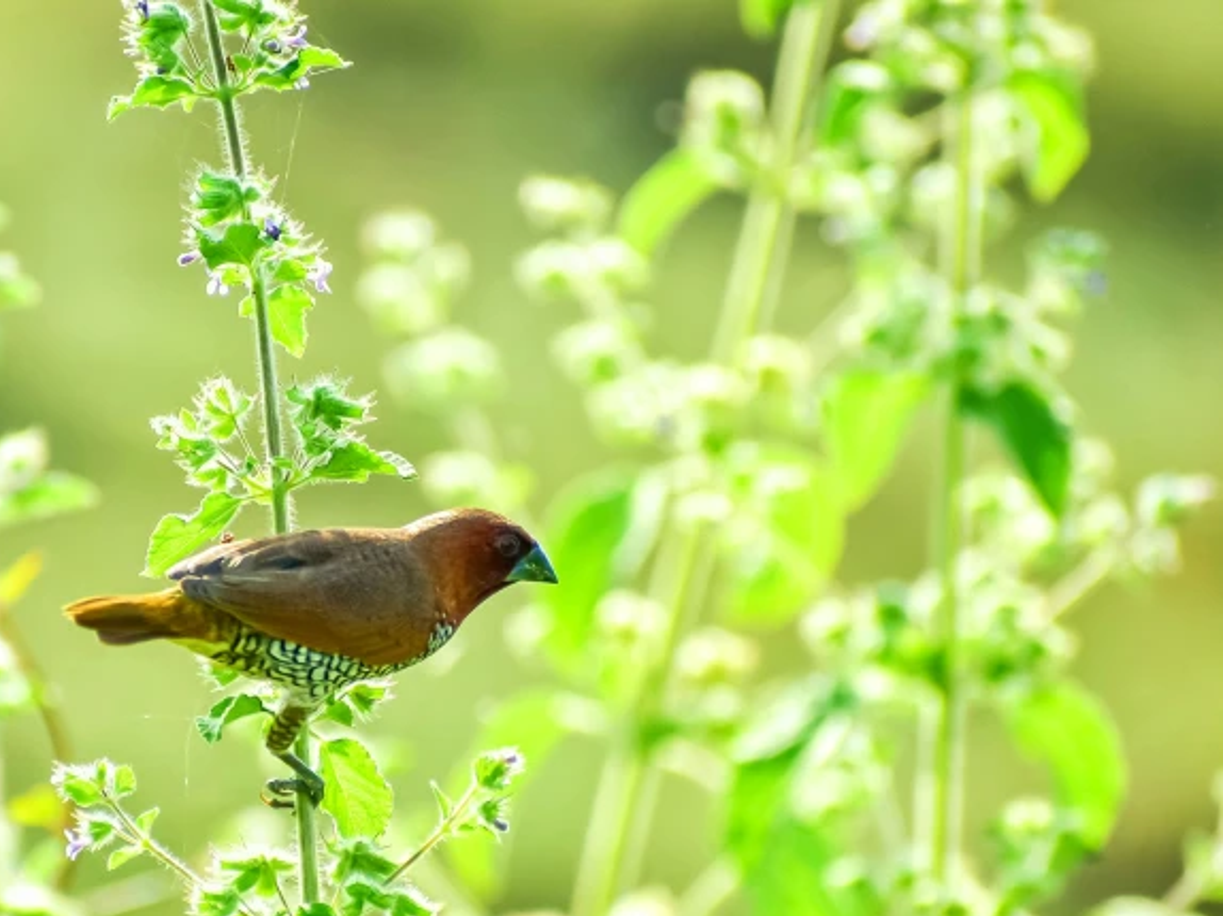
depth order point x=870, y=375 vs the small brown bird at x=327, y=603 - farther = point x=870, y=375
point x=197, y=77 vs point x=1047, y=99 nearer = point x=197, y=77
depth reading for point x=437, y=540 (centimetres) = 71.2
